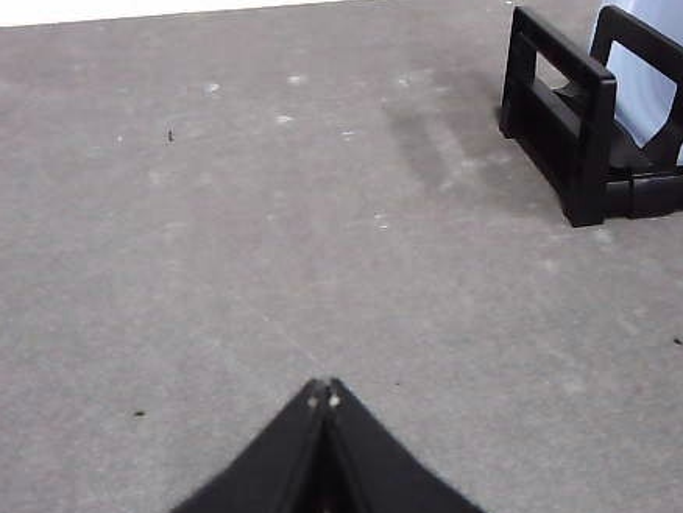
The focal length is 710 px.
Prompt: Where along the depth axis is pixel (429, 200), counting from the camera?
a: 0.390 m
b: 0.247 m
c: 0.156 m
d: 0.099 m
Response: a

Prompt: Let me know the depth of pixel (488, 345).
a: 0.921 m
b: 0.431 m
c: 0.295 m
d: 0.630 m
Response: c

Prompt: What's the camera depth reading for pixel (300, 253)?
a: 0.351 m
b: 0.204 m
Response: a

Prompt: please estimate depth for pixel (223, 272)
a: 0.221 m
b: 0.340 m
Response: b

